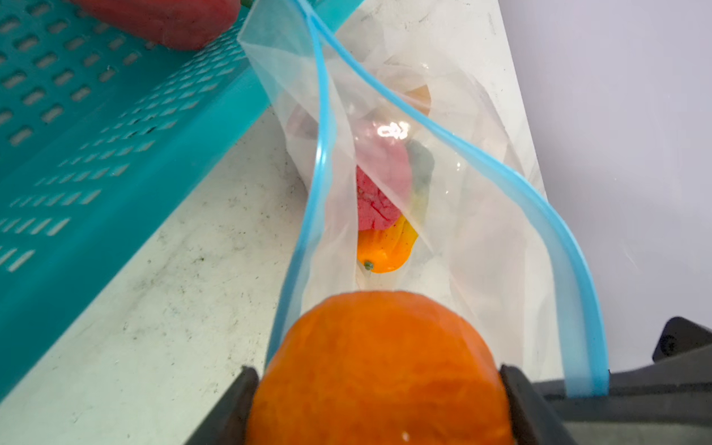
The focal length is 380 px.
the spot at (592, 423) distance to camera ... 93 millimetres
the spot at (580, 439) distance to camera ... 94 millimetres
the spot at (489, 444) distance to camera ... 73 millimetres
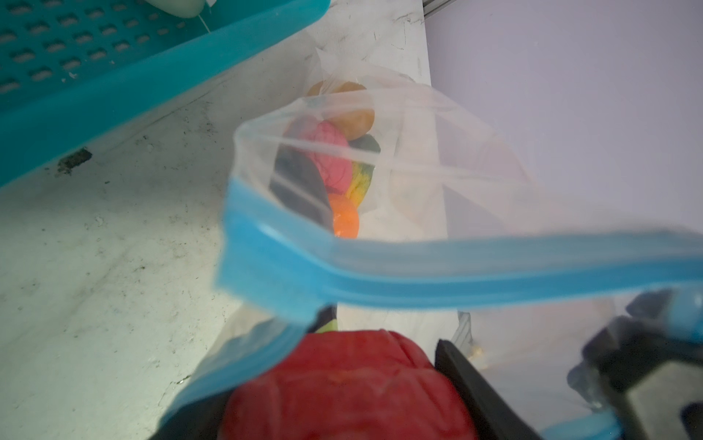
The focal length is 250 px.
the spot at (264, 405) distance to camera ... 65 millimetres
the spot at (607, 367) distance to camera ... 65 millimetres
the spot at (637, 143) distance to camera ... 419 millimetres
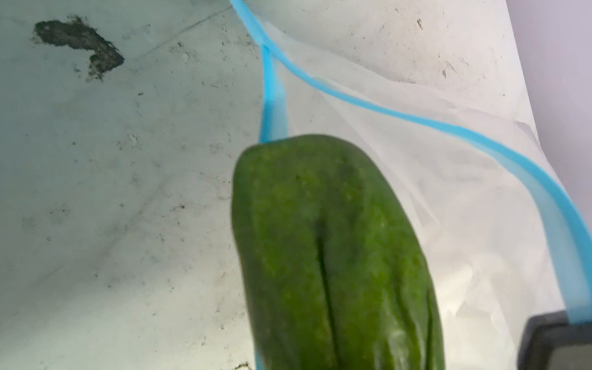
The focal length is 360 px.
the spot at (500, 15) distance to camera ... 505 millimetres
the spot at (55, 334) distance to camera ... 161 millimetres
the spot at (548, 359) distance to camera ... 73 millimetres
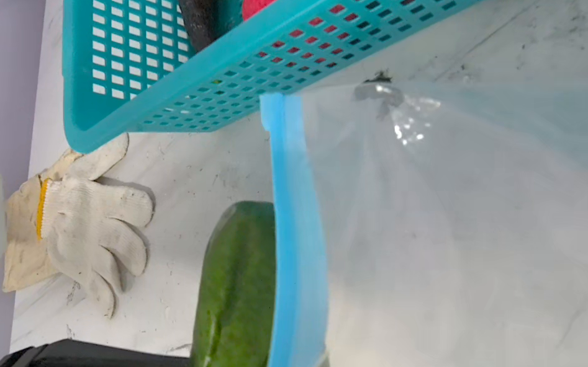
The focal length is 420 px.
the spot at (562, 338) distance to camera ... 190 millimetres
the spot at (40, 295) distance to camera ... 476 millimetres
the spot at (5, 101) distance to camera ... 576 millimetres
